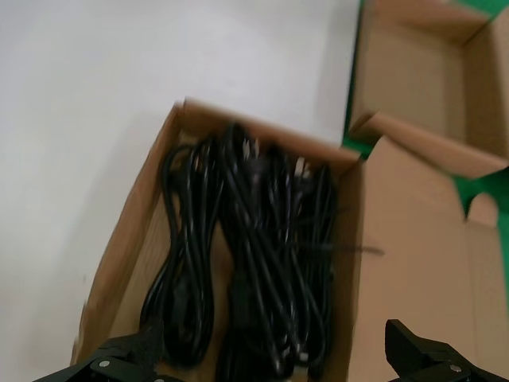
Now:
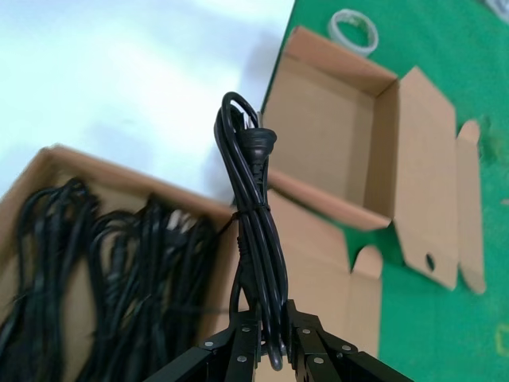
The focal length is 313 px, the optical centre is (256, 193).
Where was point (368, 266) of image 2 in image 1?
[483, 215]
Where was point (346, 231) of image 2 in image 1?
[456, 180]
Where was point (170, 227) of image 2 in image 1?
[297, 173]
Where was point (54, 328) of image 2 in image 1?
[205, 272]
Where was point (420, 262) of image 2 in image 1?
out of view
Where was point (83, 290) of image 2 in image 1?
[219, 241]
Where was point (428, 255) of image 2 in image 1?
out of view
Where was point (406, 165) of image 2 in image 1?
out of view
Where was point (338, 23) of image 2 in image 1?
out of view
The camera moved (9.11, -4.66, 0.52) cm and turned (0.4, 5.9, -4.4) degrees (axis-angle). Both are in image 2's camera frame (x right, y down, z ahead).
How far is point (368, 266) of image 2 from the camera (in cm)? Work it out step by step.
Same point in image 1: (483, 215)
Lens distortion: small
Without the rotation = (483, 215) rotated by (-0.4, -5.9, 4.4) degrees = (435, 231)
Disparity in x = 435 - 368 = 67 px
Pixels from centre = 435 - 256 = 179 px
Depth = (focal length × move right - pixels from centre × move ahead) / disparity = (313 × 9.11 - 179 × 0.52) / 67 = (2851.43 - 93.08) / 67 = 2758.35 / 67 = 41.2 cm
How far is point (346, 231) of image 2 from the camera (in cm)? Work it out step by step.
Same point in image 1: (456, 180)
Lens distortion: small
Without the rotation = (456, 180) rotated by (-0.4, -5.9, 4.4) degrees = (414, 196)
Disparity in x = 414 - 346 = 68 px
Pixels from centre = 414 - 256 = 158 px
Depth = (focal length × move right - pixels from centre × move ahead) / disparity = (313 × 9.11 - 158 × 0.52) / 68 = (2851.43 - 82.16) / 68 = 2769.27 / 68 = 40.7 cm
